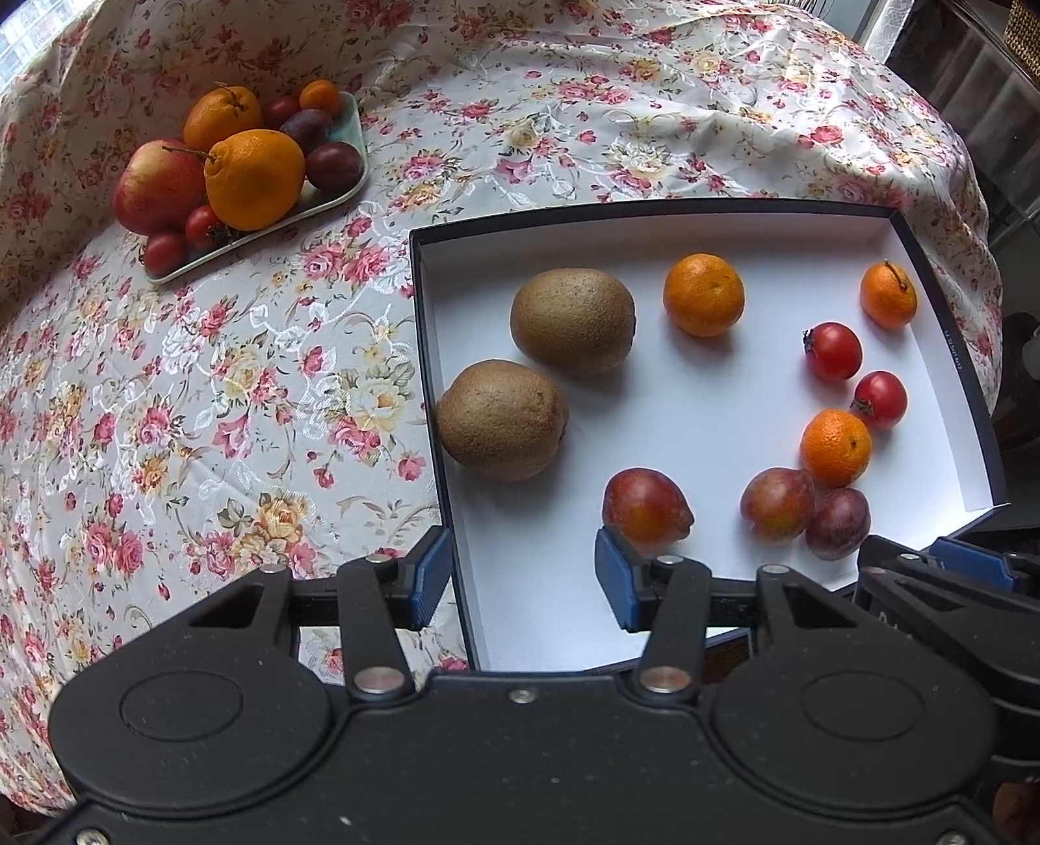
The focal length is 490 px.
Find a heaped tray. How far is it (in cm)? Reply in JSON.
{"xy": [702, 412], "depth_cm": 23.2}
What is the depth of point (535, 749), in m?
0.048
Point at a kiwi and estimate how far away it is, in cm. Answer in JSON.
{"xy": [504, 415], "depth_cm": 18.4}
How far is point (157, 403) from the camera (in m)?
0.236
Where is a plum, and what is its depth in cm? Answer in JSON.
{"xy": [839, 526], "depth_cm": 19.0}
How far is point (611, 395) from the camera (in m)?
0.235
